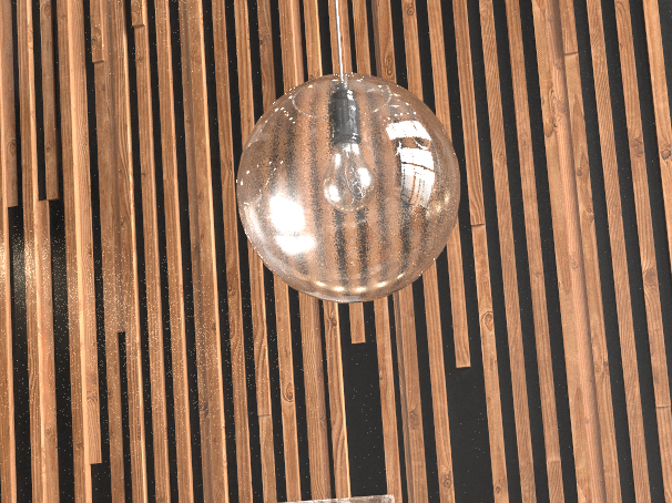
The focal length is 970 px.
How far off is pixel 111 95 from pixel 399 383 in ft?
4.95

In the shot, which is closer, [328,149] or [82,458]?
[328,149]

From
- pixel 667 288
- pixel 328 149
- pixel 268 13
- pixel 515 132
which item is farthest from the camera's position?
pixel 268 13

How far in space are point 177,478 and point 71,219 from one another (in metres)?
1.02

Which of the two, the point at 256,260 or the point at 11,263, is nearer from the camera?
the point at 256,260

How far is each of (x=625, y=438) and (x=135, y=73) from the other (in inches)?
84.4

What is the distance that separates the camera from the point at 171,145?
3.54 metres

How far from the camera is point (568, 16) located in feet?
10.8

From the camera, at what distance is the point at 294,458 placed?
3146 millimetres

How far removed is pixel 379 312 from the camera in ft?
10.5

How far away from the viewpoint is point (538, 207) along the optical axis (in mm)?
3182

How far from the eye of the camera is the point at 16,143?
3.73 m

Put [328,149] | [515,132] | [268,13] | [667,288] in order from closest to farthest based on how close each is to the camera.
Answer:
[328,149] → [667,288] → [515,132] → [268,13]

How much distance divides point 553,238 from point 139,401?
1492 mm

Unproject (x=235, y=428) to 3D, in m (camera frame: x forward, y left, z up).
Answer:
(3.23, 0.34, -0.59)

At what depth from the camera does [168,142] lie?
3542 millimetres

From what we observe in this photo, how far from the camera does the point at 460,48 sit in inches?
132

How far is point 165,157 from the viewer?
3.53m

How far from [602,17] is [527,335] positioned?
3.46 feet

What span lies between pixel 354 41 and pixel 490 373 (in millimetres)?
1247

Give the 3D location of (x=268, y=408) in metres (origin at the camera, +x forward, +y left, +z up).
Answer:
(3.21, 0.22, -0.52)

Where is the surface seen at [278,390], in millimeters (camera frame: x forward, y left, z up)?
(3238, 192, -465)

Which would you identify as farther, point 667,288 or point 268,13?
point 268,13
